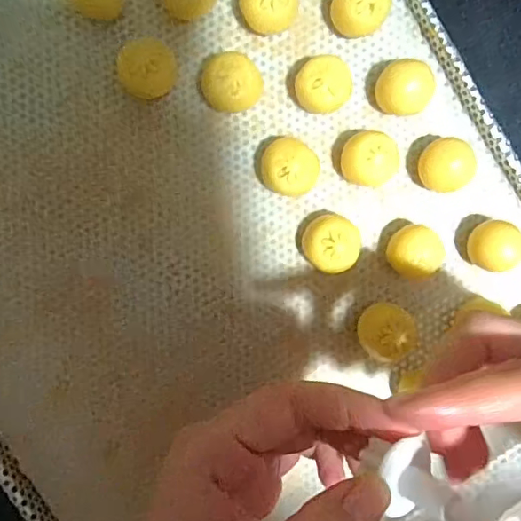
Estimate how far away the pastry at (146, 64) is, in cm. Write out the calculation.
Edges: (146, 37), (146, 100)
Physical size: about 3.1 cm
Size in pixels = 100 - 37 = 63 px
Focal length: about 500 px
Depth = focal length * physical size / size in pixels = 500 * 3.1 / 63 = 24.6 cm
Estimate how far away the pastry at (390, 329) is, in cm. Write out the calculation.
Edges: (356, 332), (418, 332)
Physical size: about 3.2 cm
Size in pixels = 418 - 356 = 62 px
Depth = focal length * physical size / size in pixels = 500 * 3.2 / 62 = 25.8 cm
